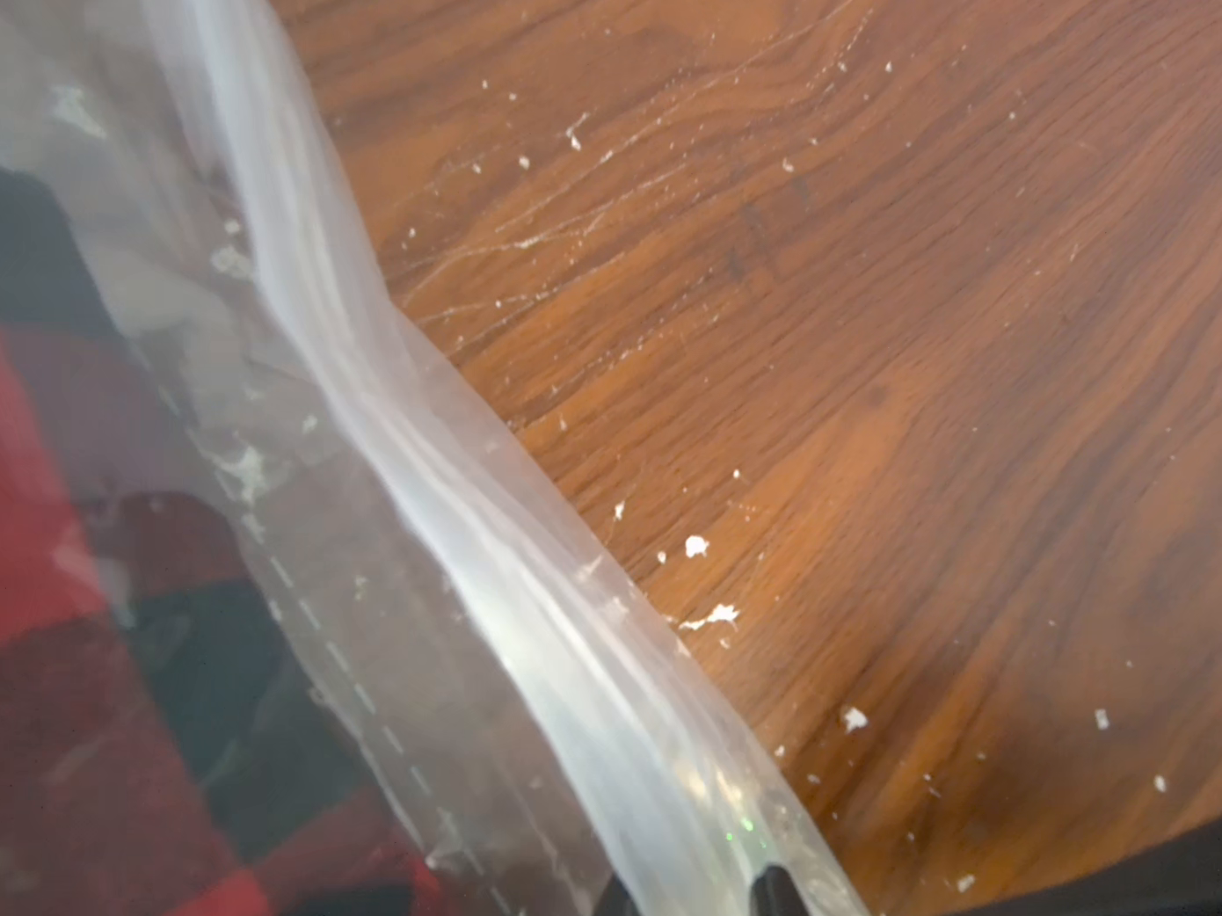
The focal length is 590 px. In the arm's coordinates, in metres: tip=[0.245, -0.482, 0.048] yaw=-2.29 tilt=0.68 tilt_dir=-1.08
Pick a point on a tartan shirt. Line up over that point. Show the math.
Tartan shirt: at (129, 846)
Where the gripper would land: (671, 834)
Gap right in the picture ≈ -0.084 m
Gap up in the picture ≈ 0.003 m
Picture right, in the arm's axes = (cos(yaw), sin(yaw)) = (cos(-2.29), sin(-2.29)) = (-0.659, -0.752)
Picture up, in the arm's axes = (-sin(yaw), cos(yaw)) = (0.752, -0.659)
Move = gap right × picture right + gap up × picture up = -0.084 × (-0.659, -0.752) + 0.003 × (0.752, -0.659) = (0.058, 0.061) m
New position = tip + move = (0.245, -0.482) + (0.058, 0.061) = (0.303, -0.421) m
Length of the move = √(0.058² + 0.061²) = 0.084 m
Lined up before the move (within 0.02 m)? 0.084 ≥ 0.02, so no
